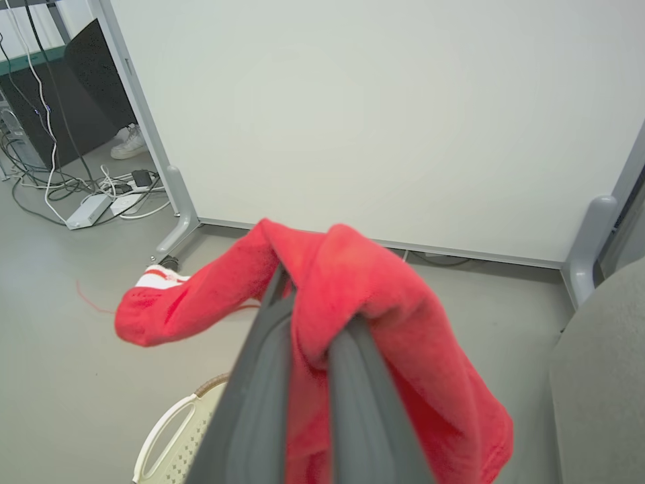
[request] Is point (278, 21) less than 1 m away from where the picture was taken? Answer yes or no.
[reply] Yes.
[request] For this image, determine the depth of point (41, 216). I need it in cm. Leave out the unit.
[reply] 120.0
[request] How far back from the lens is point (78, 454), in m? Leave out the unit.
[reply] 0.537
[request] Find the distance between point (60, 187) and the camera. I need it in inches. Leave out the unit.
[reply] 54.3
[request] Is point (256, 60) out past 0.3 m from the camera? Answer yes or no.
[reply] Yes.
